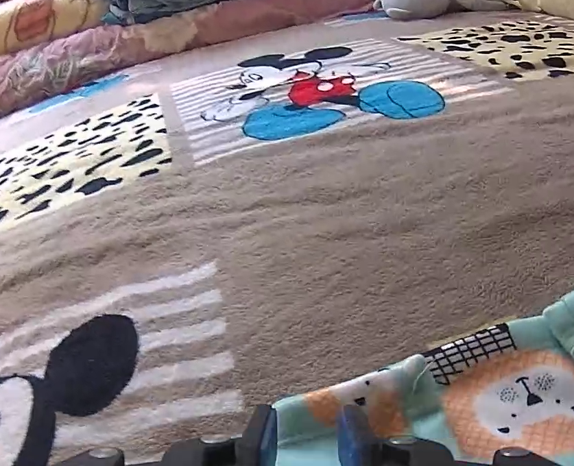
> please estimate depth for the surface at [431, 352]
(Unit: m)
0.193
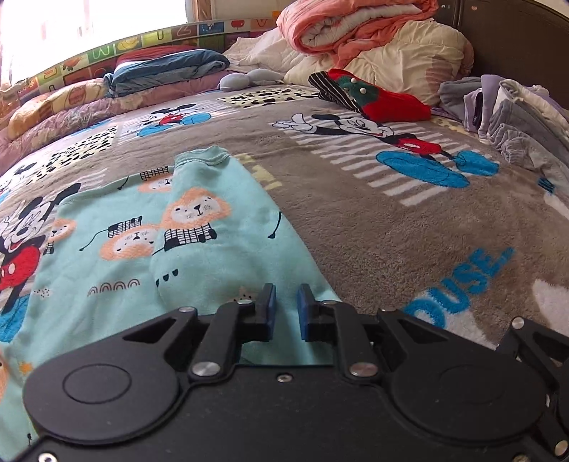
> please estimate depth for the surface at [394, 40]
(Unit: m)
0.668
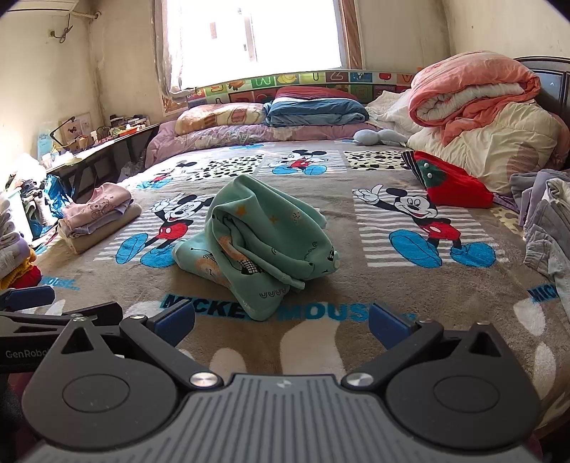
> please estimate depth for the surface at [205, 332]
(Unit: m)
0.344
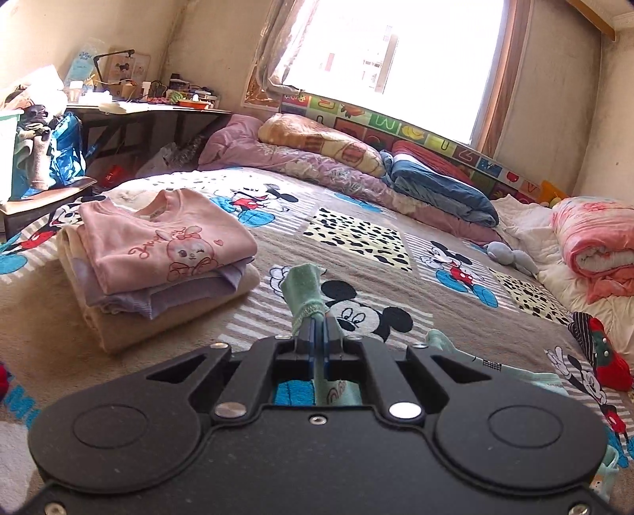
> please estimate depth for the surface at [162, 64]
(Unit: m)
1.575
